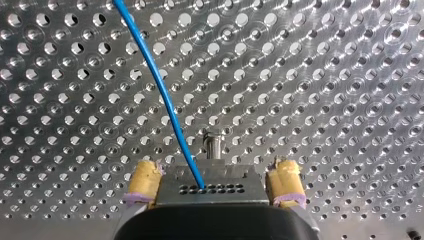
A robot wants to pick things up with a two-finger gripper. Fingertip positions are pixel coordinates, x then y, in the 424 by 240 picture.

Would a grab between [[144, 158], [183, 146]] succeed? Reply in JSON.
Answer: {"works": false, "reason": "misses"}

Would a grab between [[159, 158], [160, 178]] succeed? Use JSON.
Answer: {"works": false, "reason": "misses"}

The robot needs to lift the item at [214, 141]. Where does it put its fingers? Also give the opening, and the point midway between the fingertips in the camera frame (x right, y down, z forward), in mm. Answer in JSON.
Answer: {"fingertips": [[194, 142], [233, 142]], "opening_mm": 33, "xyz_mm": [0, 12, 253]}

